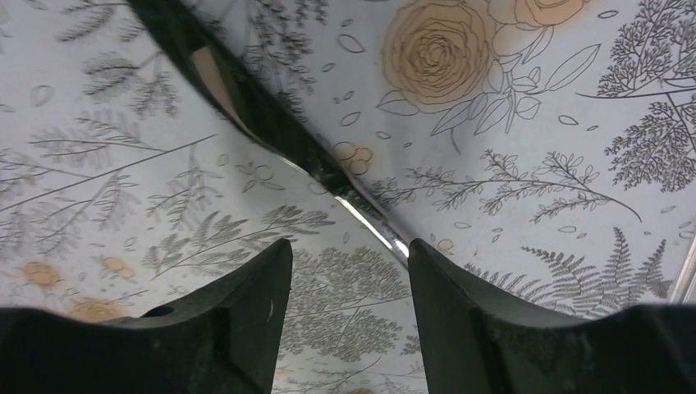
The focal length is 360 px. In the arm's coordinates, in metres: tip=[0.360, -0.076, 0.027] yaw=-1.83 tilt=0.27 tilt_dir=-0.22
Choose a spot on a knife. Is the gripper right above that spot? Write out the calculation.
Knife: pixel (206, 63)
Where the gripper would land: (350, 214)
Gap right in the picture ≈ -0.050 m
Gap up in the picture ≈ 0.069 m
Picture right, in the arm's axes = (cos(yaw), sin(yaw)) = (cos(-1.83), sin(-1.83)) = (-0.256, -0.967)
Picture up, in the arm's axes = (-sin(yaw), cos(yaw)) = (0.967, -0.256)
Move = gap right × picture right + gap up × picture up = -0.050 × (-0.256, -0.967) + 0.069 × (0.967, -0.256) = (0.080, 0.031) m
New position = tip + move = (0.360, -0.076) + (0.080, 0.031) = (0.440, -0.045) m
Distance to move = √(0.080² + 0.031²) = 0.086 m
Lined up (within 0.02 m)? 0.086 ≥ 0.02, so no
